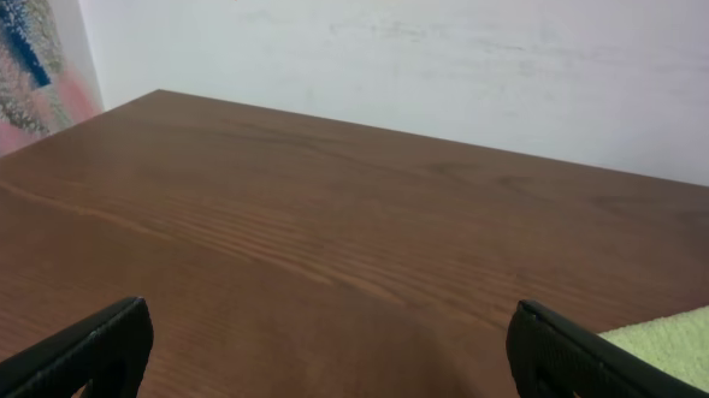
The displacement from the fingertips to the green cloth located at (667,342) in the end-effector frame is 0.263 m right, 0.171 m down and 0.144 m forward.
